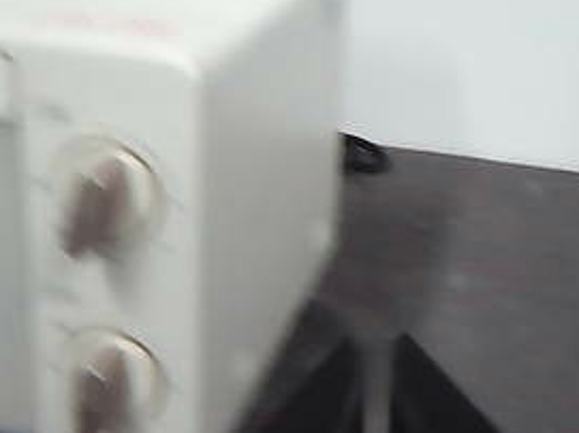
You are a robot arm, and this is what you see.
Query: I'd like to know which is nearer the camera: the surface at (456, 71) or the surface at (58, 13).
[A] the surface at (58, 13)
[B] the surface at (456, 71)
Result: [A] the surface at (58, 13)
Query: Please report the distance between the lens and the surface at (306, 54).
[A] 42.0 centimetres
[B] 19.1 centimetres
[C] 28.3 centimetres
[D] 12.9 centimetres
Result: [A] 42.0 centimetres
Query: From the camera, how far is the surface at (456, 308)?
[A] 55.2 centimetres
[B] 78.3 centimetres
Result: [A] 55.2 centimetres
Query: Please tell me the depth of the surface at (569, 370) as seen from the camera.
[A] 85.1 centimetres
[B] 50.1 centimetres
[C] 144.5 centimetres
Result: [B] 50.1 centimetres
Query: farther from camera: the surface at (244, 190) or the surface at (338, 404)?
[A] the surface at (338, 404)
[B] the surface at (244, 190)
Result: [B] the surface at (244, 190)
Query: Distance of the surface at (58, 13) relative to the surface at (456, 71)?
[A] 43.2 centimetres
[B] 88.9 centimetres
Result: [A] 43.2 centimetres
